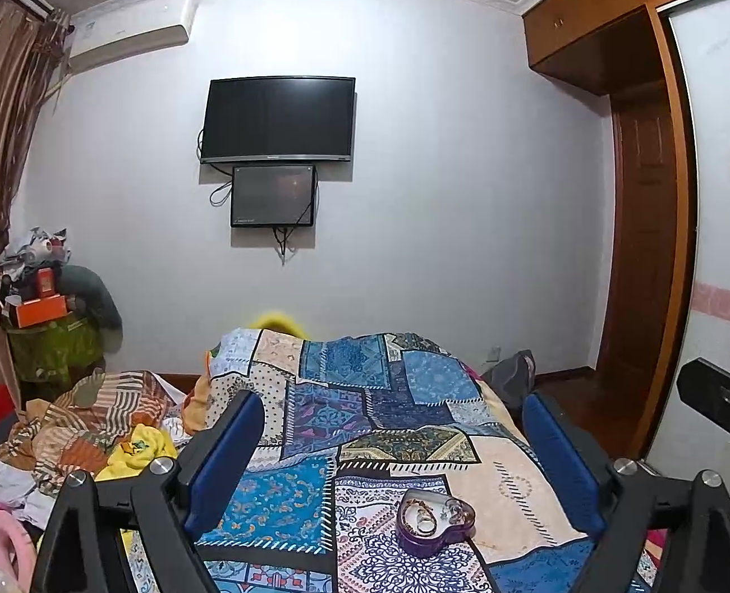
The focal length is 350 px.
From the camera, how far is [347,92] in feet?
4.75

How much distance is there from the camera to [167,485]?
0.231ft

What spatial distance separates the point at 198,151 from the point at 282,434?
1.43 metres

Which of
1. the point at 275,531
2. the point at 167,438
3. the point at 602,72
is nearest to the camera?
the point at 275,531

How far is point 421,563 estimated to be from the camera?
0.30m

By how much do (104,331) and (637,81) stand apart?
11.364ft

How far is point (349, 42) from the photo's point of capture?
145.7 cm

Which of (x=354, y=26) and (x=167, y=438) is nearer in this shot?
(x=167, y=438)

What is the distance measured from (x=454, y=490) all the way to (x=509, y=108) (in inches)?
76.60

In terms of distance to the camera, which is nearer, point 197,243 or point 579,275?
point 197,243

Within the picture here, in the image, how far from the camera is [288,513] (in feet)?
1.29

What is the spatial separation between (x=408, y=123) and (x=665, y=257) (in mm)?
1612

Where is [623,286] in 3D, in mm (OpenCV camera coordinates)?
(1624, -65, 1730)

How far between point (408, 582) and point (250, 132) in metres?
1.67

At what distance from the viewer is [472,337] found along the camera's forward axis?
1872 millimetres

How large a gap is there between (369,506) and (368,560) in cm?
9.3

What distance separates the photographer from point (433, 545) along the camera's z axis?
31.2cm

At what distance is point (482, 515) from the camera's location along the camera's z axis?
1.256ft

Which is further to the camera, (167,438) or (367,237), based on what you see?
(367,237)

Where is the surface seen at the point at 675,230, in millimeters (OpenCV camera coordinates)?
(1679, -371, 1285)

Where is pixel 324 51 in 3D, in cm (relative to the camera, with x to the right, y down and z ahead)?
(-24.0, -126.6, 145.1)

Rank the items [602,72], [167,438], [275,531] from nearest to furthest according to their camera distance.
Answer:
[275,531] → [167,438] → [602,72]

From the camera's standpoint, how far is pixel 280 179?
58.31 inches
